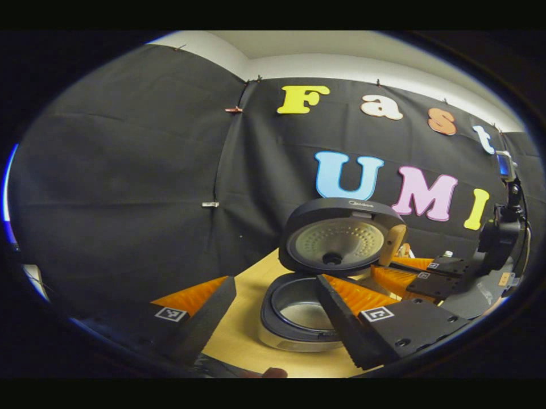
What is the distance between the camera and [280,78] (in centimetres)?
82.9

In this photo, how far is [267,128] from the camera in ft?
2.940

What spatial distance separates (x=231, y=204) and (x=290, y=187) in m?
0.362

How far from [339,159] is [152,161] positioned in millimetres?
861

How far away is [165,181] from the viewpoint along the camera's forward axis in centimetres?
72.5

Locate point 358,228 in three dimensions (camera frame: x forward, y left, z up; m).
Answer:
(0.305, -0.158, -0.051)

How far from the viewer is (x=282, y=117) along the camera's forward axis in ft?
2.827

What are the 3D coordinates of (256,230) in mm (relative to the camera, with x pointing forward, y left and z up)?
(1008, 92, -169)

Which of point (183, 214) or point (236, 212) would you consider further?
point (236, 212)

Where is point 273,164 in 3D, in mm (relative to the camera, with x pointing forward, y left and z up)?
(910, -4, 234)

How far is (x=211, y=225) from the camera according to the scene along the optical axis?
1040 millimetres

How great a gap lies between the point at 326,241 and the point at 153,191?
74.1cm

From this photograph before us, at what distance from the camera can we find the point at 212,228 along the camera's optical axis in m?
1.046

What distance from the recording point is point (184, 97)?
0.649m

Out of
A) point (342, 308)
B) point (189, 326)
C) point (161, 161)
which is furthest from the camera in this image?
point (161, 161)

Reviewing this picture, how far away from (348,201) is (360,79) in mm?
987

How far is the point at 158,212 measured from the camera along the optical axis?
2.381 ft

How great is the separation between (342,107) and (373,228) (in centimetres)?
79.3

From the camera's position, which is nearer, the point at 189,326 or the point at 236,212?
the point at 189,326

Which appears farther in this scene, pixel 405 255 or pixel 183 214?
pixel 183 214

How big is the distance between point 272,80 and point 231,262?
1.307 metres

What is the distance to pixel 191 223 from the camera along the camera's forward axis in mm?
913

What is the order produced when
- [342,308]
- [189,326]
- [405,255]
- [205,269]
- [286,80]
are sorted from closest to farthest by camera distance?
[189,326], [342,308], [405,255], [286,80], [205,269]
